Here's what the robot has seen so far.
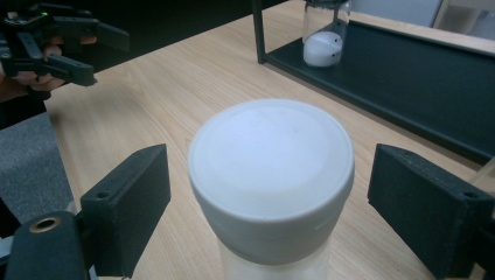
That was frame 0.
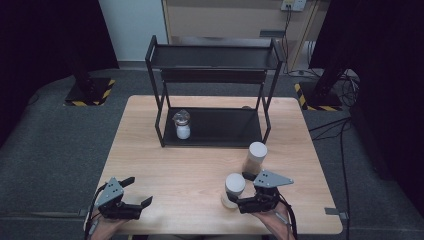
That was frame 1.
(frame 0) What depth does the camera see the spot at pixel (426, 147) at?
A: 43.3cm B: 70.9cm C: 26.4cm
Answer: C
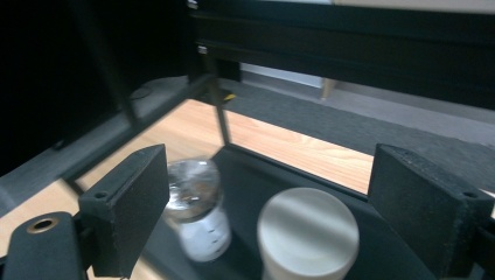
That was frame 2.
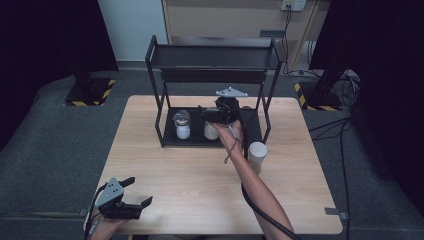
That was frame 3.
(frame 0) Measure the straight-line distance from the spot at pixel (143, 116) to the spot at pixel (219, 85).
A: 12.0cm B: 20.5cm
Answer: A
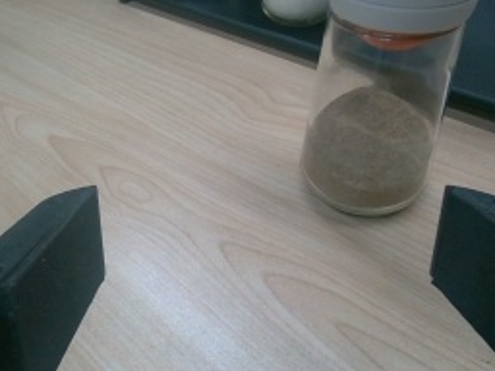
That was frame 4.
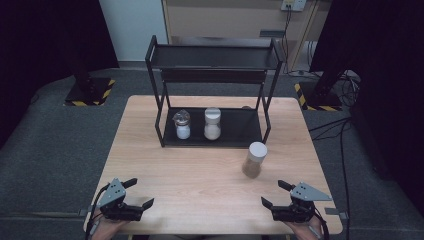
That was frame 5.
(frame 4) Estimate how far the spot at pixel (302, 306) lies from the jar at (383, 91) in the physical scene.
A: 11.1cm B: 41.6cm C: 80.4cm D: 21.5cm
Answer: A
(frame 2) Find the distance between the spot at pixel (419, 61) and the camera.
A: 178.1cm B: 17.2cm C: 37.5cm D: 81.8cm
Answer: B
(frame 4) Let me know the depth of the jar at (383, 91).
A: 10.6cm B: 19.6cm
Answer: B
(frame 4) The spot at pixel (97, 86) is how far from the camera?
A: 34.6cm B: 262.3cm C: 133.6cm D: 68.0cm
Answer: A
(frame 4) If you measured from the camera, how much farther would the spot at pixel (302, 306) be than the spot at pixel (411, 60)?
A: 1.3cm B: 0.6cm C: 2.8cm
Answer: C
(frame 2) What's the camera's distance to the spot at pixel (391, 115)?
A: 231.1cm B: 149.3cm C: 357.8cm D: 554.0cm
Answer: B
